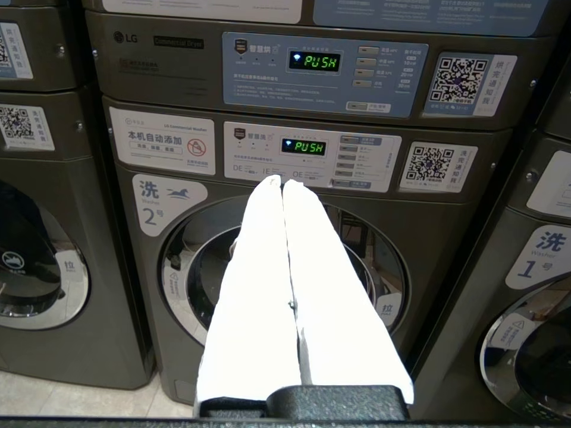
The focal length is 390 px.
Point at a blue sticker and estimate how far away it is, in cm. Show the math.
Location: (487, 18)
Opposite edges: (314, 18), (540, 18)
Apparent size = 540 - 314 = 226 px
Actual size: about 28.2 cm
Distance = focal length * actual size / apparent size = 390 * 28.2 / 226 = 48.7 cm
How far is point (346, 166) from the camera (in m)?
0.64
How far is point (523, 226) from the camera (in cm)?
65.0
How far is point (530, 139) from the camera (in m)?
0.60
